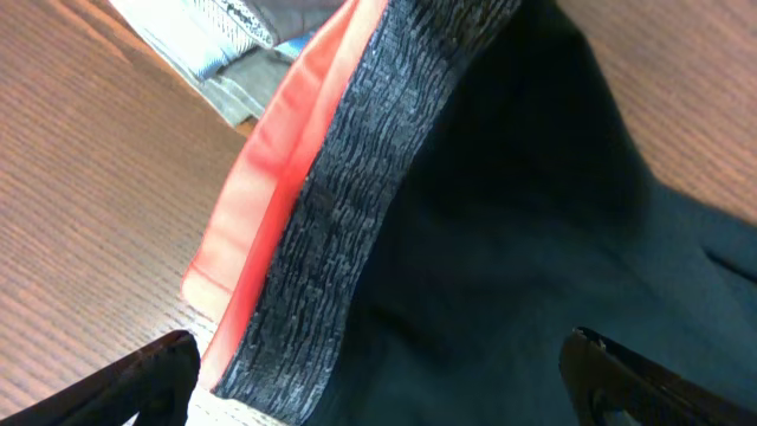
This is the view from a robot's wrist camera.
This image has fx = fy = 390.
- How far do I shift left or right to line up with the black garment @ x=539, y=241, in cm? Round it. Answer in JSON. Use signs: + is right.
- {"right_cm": 8}
